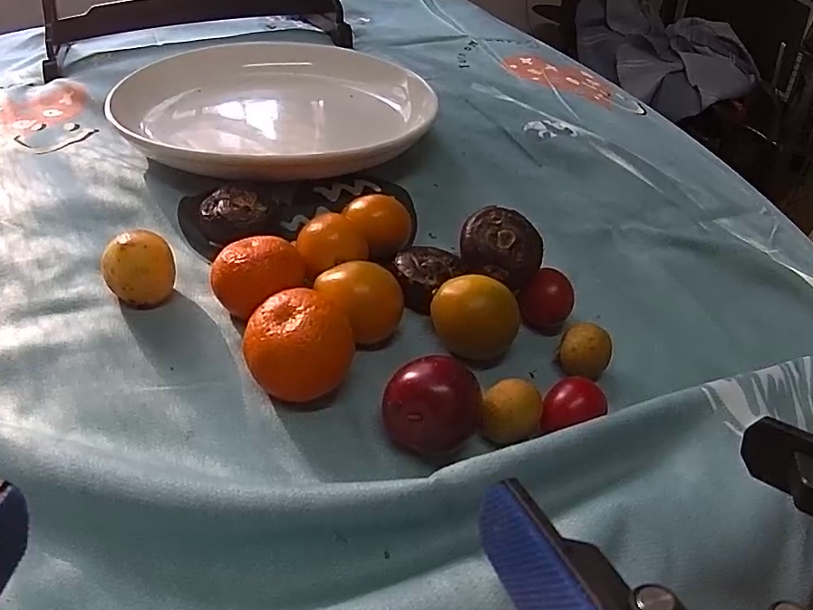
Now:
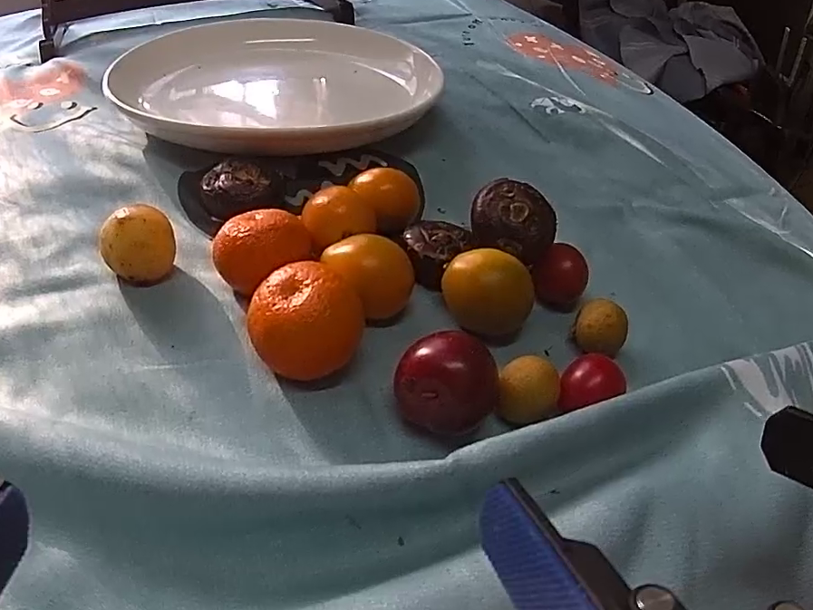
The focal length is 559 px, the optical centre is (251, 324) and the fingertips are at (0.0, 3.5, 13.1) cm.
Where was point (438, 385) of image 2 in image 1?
[423, 407]
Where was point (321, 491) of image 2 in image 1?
[310, 508]
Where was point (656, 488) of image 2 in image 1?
[633, 505]
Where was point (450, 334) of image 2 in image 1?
[436, 358]
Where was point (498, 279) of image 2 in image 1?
[485, 305]
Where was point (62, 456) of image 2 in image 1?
[66, 472]
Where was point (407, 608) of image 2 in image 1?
out of view
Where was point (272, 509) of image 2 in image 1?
[265, 525]
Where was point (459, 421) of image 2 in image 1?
[443, 441]
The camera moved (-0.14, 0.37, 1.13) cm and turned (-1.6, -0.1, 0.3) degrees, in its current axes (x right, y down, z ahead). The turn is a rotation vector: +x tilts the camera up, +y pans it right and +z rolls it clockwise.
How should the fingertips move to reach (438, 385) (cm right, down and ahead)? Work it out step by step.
Match in image 1: (423, 407)
Lens distortion: small
With the camera's turn undone = (423, 407) rotated by (1.6, 0.1, -0.3) degrees = (424, 390)
Shift in x = 424 - 438 = -14 px
Pixels from centre = 424 - 251 = 173 px
Depth = (focal length * move right - pixels from centre * move ahead) / shift = (559 * (-0.14) - 173 * 1.13) / (-14) = (-78.26 - 195.49) / (-14) = -273.75 / (-14) = 19.6 cm
Right of the camera: about 6.8 cm
Down from the camera: about 2.2 cm
From the fingertips = (right, down, depth) - fingertips = (6.8, 2.2, 19.6) - (0.0, 3.5, 13.1) = (6.8, -1.3, 6.5) cm
Between the fingers? no
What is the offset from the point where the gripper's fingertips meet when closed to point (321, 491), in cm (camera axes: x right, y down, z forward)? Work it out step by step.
Match in image 1: (310, 508)
Lens distortion: too large to triangulate
Estimated depth: about 17.3 cm
Right of the camera: about 2.2 cm
Down from the camera: about 5.4 cm
From the fingertips = (right, down, depth) - fingertips = (2.2, 5.4, 17.3) - (0.0, 3.5, 13.1) = (2.2, 1.9, 4.2) cm
Between the fingers? no
